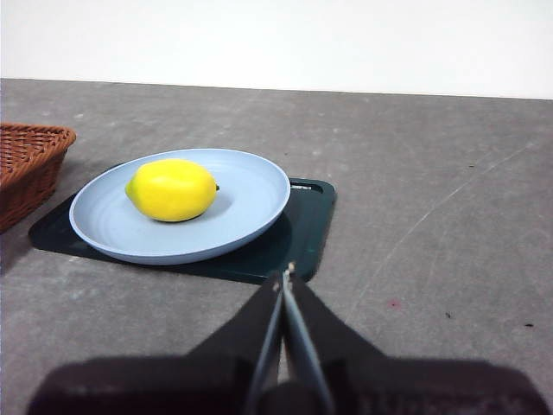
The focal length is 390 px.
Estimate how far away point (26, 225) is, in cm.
37.8
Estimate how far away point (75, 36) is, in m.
0.776
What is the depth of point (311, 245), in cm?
33.2
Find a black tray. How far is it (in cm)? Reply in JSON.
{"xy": [307, 230], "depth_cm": 35.5}
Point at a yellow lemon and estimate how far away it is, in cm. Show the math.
Position in the image: (172, 189)
Edges: (125, 190), (217, 190)
Size in the image = 217 - 125 = 92 px
True size: about 7.9 cm
Distance from the camera = focal length * true size / size in the image = 390 * 7.9 / 92 = 33.5 cm
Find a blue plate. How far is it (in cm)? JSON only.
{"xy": [251, 194], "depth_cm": 39.5}
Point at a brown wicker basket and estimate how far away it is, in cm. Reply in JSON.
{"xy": [27, 165], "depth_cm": 35.3}
